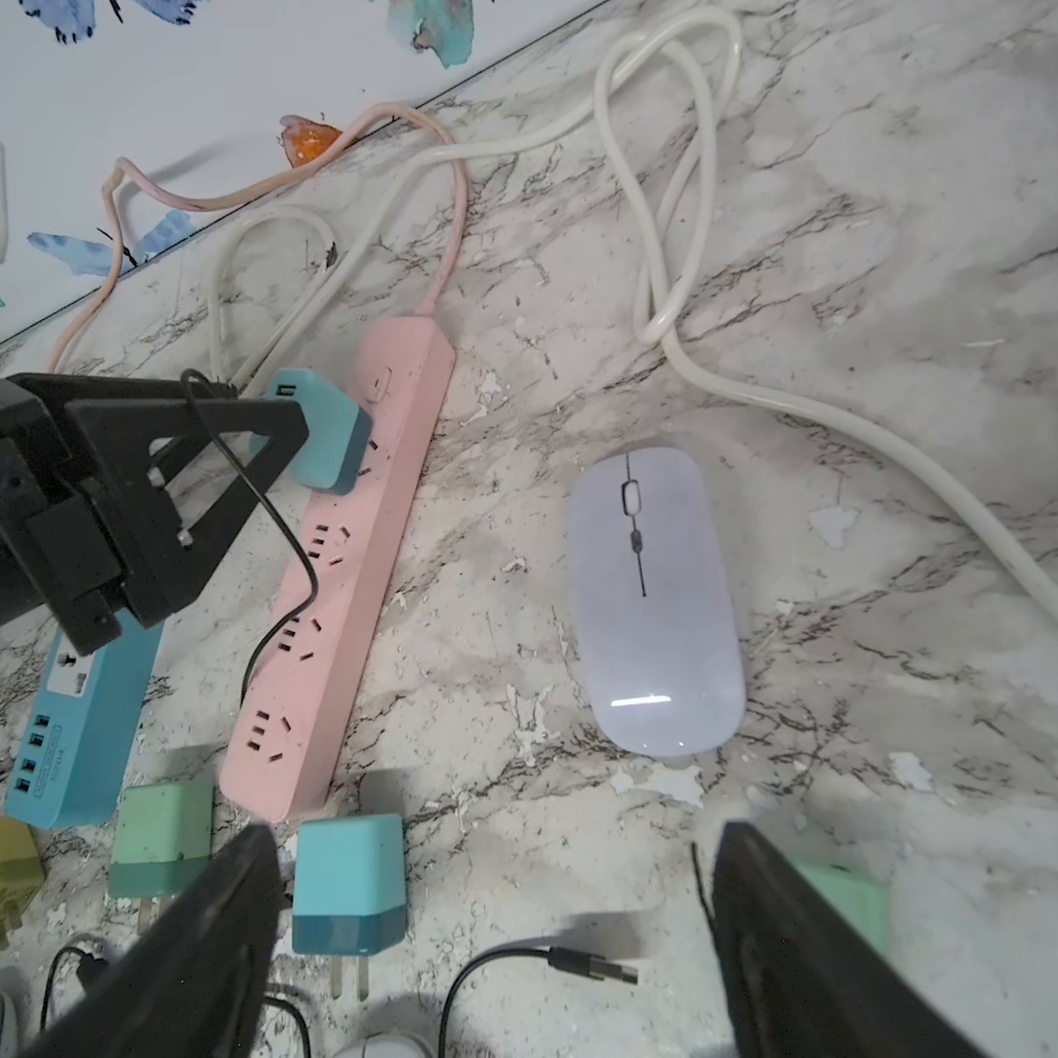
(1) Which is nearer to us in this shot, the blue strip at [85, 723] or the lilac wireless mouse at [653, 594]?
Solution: The lilac wireless mouse.
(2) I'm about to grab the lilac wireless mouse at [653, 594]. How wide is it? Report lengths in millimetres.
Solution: 57mm.
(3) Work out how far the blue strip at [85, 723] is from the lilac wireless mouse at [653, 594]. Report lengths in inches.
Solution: 11.6in.
